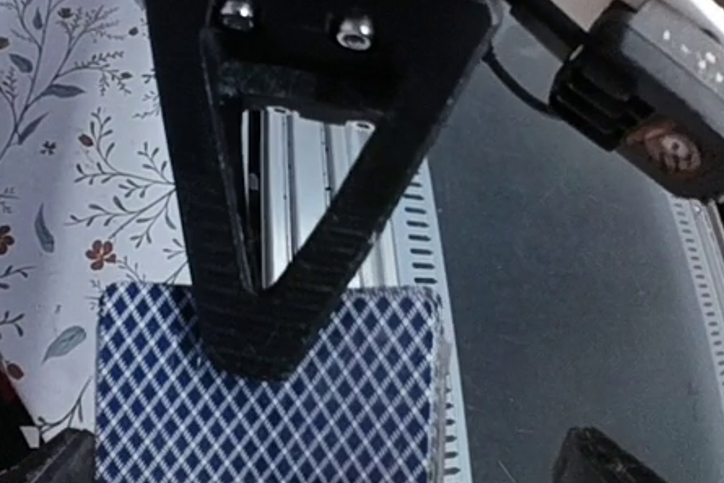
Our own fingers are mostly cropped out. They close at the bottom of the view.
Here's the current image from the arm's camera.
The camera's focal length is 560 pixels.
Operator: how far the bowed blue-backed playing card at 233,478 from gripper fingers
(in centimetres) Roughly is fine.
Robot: 2 cm
